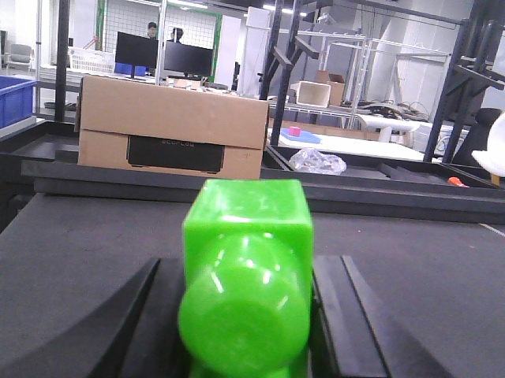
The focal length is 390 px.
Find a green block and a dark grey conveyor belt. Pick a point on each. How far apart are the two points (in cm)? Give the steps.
Green block: pixel (246, 228), depth: about 9.2 cm
Dark grey conveyor belt: pixel (72, 252), depth: about 69.3 cm
Difference in the image plane: about 32.9 cm
Depth difference = 69.3 - 9.2 = 60.1 cm
Straight-line distance = sqrt(difference in the image plane^2 + depth difference^2) = sqrt(32.9^2 + 60.1^2) = 68.5 cm
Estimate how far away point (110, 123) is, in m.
0.922
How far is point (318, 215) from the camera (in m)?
1.059
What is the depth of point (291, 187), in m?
0.116
